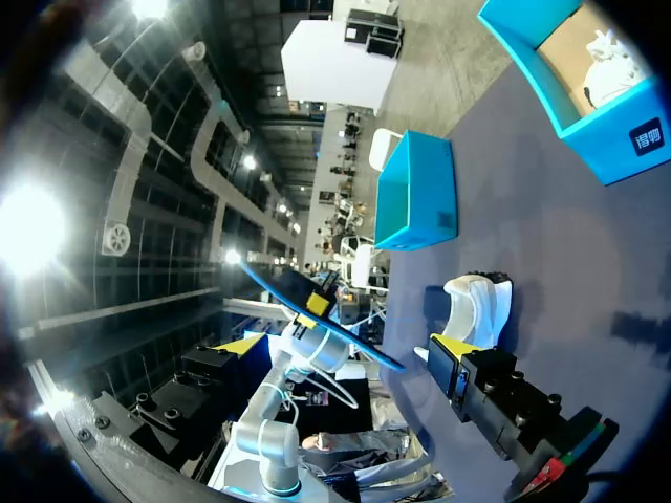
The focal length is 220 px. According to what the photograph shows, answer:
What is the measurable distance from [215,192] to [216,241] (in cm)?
154.0

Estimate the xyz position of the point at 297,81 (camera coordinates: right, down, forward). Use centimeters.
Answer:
(-136.4, -454.5, 422.1)

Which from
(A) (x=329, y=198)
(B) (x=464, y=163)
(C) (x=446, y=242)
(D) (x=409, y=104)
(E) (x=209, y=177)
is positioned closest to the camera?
(B) (x=464, y=163)

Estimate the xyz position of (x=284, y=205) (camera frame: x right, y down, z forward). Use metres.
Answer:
(-2.386, -1.886, 7.650)

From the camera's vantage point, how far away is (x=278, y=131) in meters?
6.644

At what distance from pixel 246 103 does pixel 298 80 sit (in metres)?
2.301

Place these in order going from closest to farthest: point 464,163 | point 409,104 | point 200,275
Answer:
point 464,163 → point 409,104 → point 200,275

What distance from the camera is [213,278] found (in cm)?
596.9

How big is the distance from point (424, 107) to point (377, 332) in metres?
3.436

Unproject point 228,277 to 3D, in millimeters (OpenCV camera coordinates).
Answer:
(-4139, 660, 6661)

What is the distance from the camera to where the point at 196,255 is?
17.013ft

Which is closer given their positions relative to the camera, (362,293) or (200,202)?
(362,293)

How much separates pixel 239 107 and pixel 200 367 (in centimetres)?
752.5

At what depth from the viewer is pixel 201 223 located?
5.223 meters

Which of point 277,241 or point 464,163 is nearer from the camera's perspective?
point 464,163

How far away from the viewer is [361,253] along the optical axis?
7.359 ft

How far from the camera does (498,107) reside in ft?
1.046

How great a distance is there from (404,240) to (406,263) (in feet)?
0.833

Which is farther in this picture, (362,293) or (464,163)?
(362,293)

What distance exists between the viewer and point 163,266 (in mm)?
3954

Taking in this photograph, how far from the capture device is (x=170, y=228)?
4.043m

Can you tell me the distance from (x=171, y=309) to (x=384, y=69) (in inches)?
315.48

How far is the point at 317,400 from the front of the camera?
995mm
